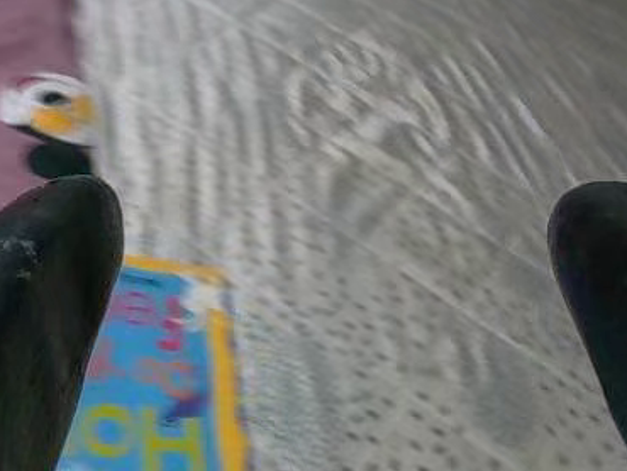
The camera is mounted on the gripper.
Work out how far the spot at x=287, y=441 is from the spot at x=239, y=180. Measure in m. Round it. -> 0.23 m
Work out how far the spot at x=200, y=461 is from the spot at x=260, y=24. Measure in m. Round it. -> 0.52 m
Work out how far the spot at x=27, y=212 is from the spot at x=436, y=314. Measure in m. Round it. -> 0.49 m
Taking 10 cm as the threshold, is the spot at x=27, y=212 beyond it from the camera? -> no
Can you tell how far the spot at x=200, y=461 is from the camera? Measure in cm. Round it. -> 41 cm
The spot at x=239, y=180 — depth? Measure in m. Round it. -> 0.59 m
